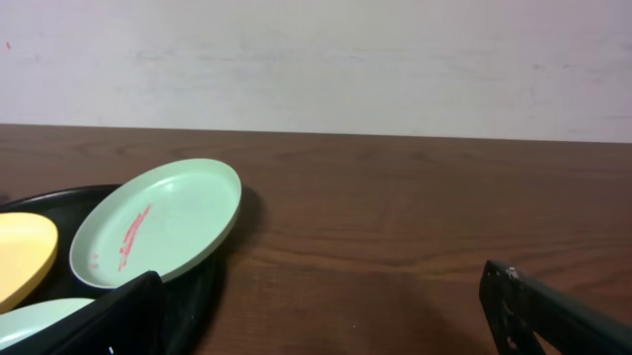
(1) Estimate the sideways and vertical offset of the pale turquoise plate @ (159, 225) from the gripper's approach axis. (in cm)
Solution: 17.4 cm left, then 12.7 cm down
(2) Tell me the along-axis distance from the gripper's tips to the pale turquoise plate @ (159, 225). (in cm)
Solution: 22.9 cm
